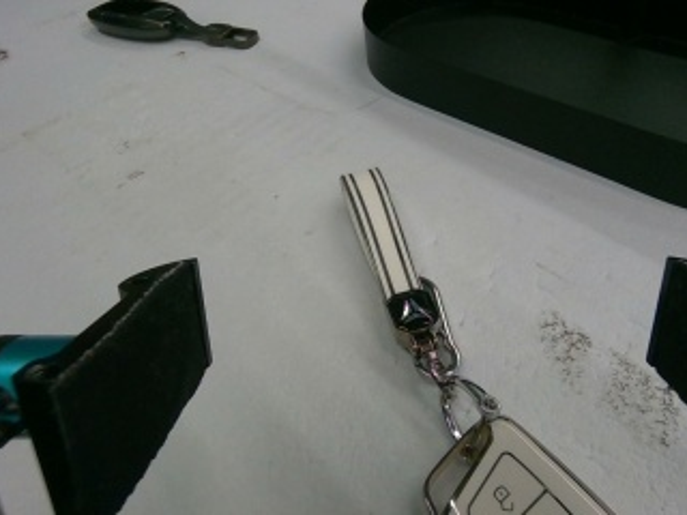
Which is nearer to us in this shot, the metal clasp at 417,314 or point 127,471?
Point 127,471
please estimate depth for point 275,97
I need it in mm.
294 millimeters
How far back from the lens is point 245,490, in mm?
142 millimeters
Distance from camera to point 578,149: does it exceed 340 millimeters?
No
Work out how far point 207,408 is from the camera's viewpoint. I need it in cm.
16.1 centimeters
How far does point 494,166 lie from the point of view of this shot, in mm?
227 millimeters
